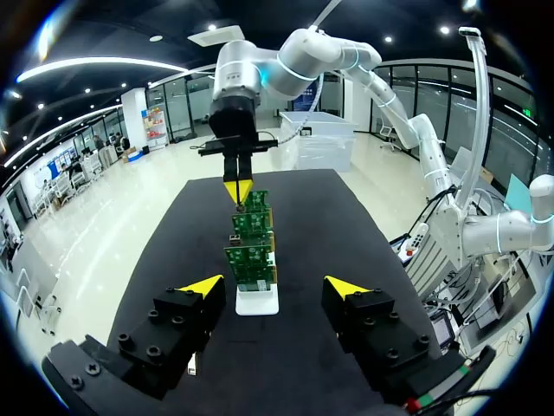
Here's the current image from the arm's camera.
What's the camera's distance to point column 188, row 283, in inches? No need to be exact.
approx. 14 in
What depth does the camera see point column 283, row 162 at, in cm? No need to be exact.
approx. 288 cm
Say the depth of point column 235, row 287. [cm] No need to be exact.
approx. 35 cm
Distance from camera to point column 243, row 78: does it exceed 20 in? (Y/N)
N
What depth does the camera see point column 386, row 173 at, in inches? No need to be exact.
approx. 104 in
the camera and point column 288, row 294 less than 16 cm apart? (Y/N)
N
